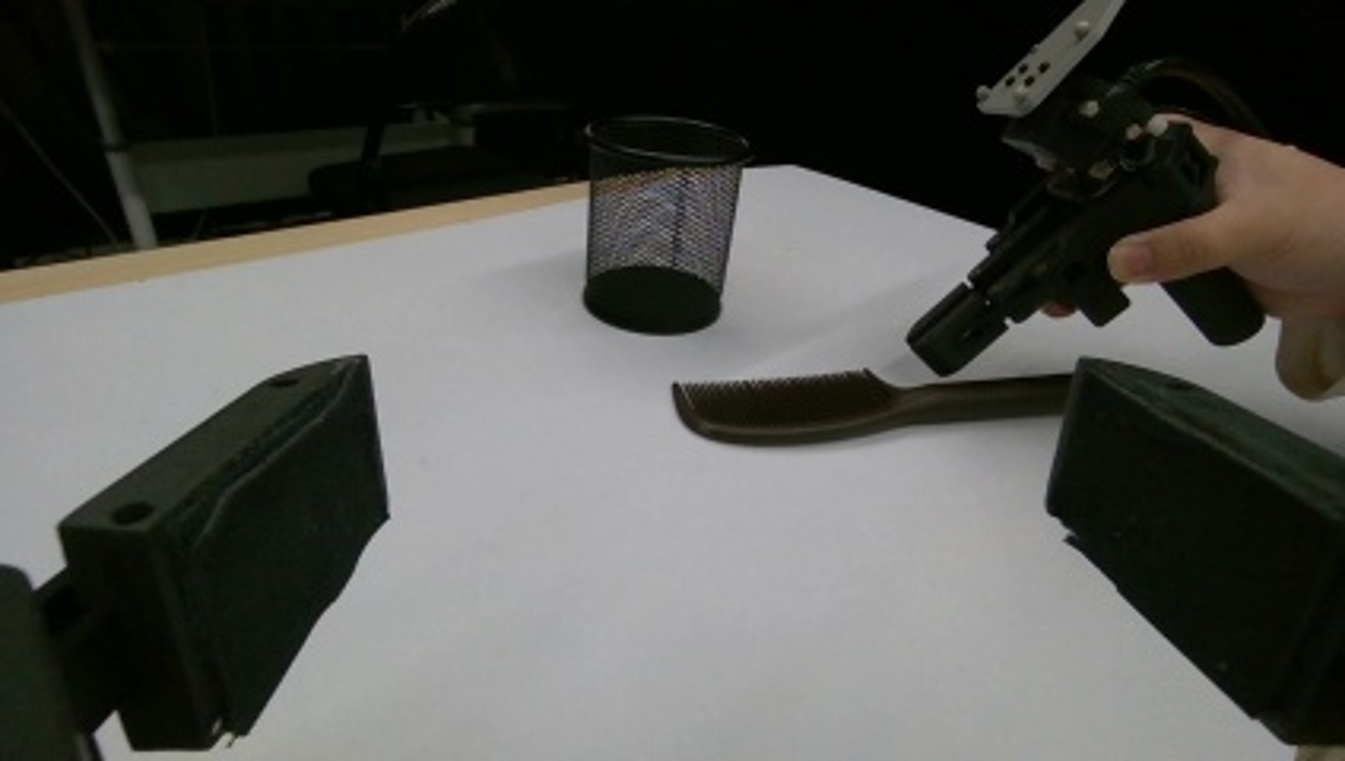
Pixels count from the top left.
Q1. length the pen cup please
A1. ~5.0 in.

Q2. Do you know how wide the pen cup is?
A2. ~2.9 in.

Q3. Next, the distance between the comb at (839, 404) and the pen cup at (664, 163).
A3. ~5.6 in.

